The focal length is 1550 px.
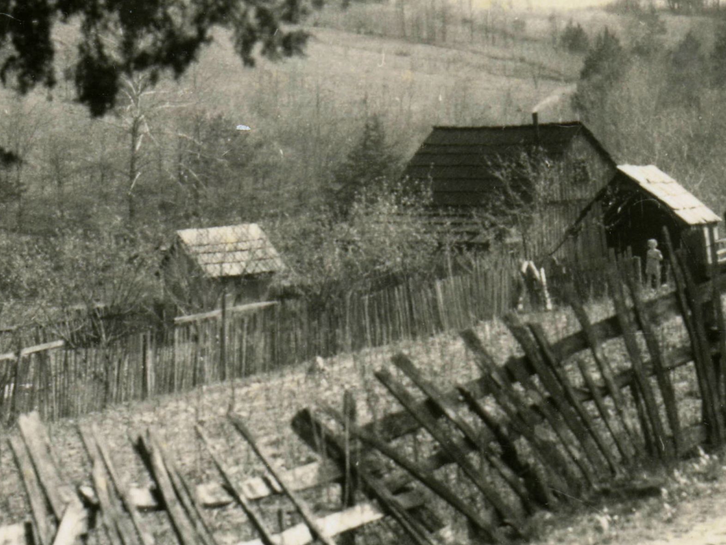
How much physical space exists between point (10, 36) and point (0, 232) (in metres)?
35.4

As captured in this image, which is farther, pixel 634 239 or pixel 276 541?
pixel 634 239

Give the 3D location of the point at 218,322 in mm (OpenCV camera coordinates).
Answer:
(-2117, 729, 22599)

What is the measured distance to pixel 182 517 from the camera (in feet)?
23.6

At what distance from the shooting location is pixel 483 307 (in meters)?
25.3

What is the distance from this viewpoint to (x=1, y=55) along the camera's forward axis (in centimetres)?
792

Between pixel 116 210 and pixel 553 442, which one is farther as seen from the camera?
pixel 116 210

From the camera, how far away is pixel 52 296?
3226cm

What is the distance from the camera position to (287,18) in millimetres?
7386

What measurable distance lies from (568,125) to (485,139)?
1.98m

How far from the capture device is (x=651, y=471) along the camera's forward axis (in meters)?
9.30

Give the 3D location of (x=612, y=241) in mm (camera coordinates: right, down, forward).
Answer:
(5140, -630, 32341)

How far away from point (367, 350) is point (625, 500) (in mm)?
14913

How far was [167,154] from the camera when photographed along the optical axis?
54.6m

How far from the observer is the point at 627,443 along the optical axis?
9.65 metres

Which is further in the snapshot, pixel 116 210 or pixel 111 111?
pixel 116 210

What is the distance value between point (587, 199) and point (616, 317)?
26.8 m

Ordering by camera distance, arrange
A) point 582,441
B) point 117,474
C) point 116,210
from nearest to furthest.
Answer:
1. point 117,474
2. point 582,441
3. point 116,210

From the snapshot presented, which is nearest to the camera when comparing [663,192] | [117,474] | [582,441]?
[117,474]

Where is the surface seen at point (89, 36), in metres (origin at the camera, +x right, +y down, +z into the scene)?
(-1.29, -1.11, 7.35)

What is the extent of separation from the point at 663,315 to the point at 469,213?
25984mm

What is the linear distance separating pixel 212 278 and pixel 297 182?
2327 centimetres

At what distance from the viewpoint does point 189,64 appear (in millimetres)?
7373
